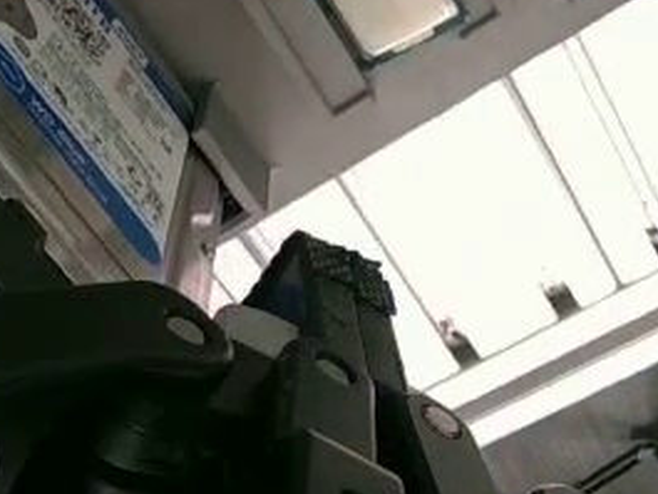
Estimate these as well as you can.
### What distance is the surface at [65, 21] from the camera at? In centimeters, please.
Looks like 24.3 cm.

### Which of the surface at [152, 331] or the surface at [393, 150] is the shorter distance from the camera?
The surface at [152, 331] is nearer the lens.

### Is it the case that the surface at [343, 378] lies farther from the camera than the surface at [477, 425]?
no

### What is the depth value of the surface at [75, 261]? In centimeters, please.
Maybe 17.9 cm.

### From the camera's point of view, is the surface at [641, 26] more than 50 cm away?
no

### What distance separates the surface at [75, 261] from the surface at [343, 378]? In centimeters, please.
7.6 cm

